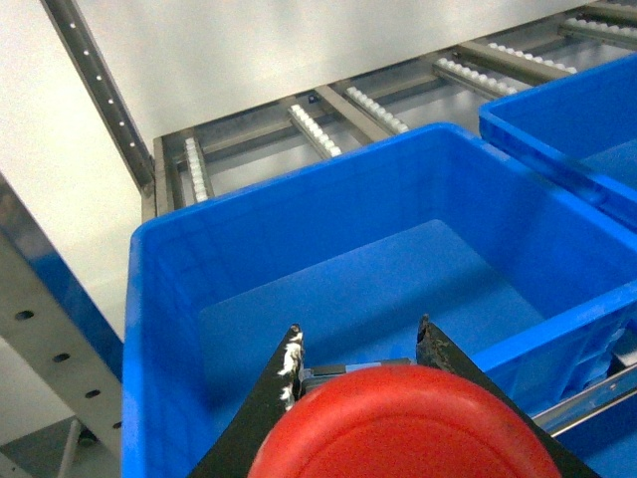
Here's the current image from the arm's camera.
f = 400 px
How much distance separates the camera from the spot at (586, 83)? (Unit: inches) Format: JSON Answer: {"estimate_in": 22.5}
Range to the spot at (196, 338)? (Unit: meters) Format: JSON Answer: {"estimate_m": 0.508}
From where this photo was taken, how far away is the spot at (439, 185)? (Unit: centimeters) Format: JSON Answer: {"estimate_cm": 57.0}
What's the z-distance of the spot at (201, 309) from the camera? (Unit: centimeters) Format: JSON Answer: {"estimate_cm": 55.0}
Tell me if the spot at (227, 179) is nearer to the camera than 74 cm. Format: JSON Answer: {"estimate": false}
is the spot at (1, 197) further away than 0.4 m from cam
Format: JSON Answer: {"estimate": false}
